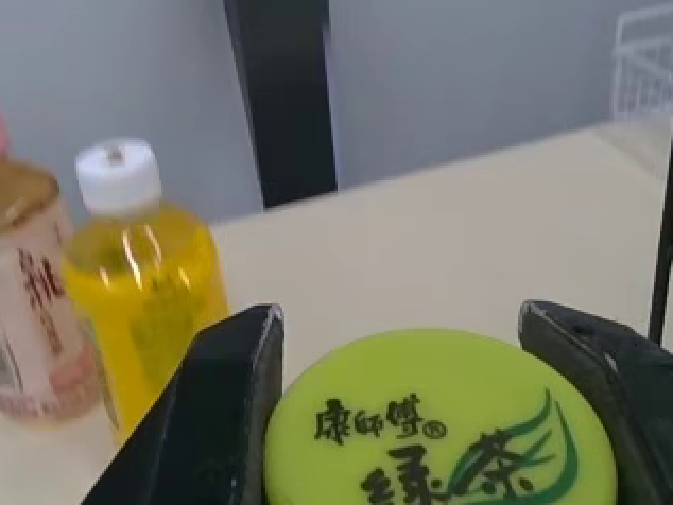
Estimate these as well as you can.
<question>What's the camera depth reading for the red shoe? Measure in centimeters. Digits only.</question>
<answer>Not in this picture.</answer>
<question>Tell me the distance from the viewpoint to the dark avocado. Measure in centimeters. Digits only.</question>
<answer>Can't see any dark avocado.</answer>
